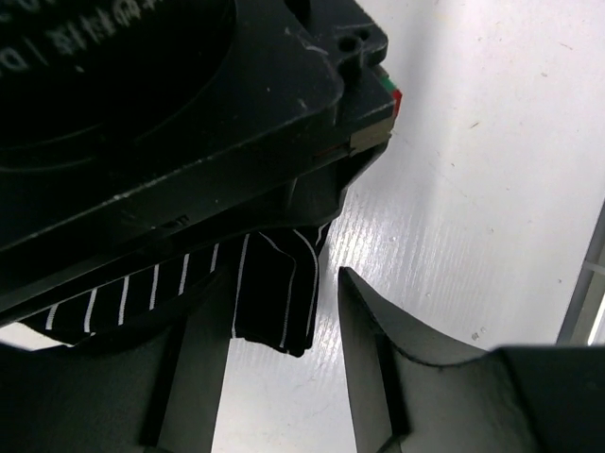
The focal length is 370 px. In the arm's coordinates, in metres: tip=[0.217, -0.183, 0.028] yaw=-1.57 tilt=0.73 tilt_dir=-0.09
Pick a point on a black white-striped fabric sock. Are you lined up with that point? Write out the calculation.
Black white-striped fabric sock: at (274, 263)
Spot straight below the gripper: (285, 265)
Gap right in the image ≈ -0.005 m
Gap up in the image ≈ 0.001 m
Image right, in the arm's axes = (cos(yaw), sin(yaw)) = (cos(-1.57), sin(-1.57)) = (0.001, -1.000)
Image up, in the arm's axes = (-sin(yaw), cos(yaw)) = (1.000, 0.001)
Move = gap right × image right + gap up × image up = -0.005 × (0.001, -1.000) + 0.001 × (1.000, 0.001) = (0.001, 0.005) m
Target = tip + move = (0.217, -0.183) + (0.001, 0.005) = (0.218, -0.178) m
Length of the move = √(0.001² + 0.005²) = 0.005 m
Lined up (within 0.02 m)? 0.005 < 0.02, so yes
